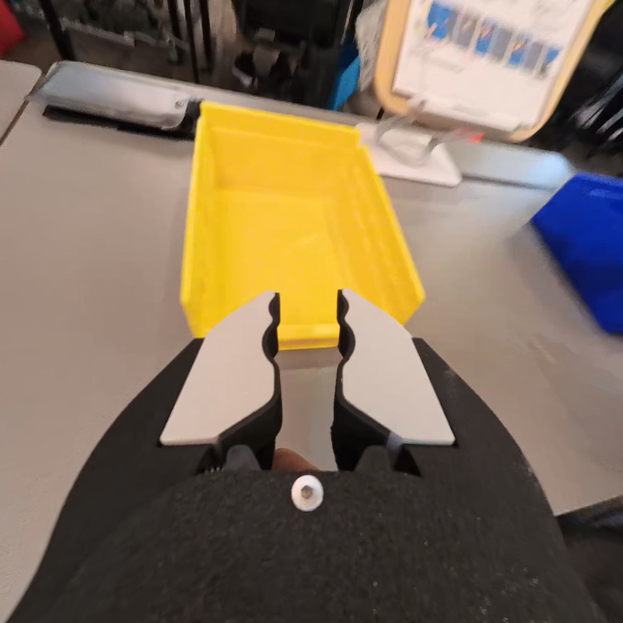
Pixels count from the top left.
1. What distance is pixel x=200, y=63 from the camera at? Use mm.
1914 millimetres
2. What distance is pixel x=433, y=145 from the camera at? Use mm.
588 millimetres
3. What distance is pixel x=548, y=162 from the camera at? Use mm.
750 millimetres
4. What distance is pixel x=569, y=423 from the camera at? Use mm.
343 millimetres
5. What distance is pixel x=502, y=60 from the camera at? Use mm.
398 millimetres
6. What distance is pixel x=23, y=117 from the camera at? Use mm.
379 millimetres
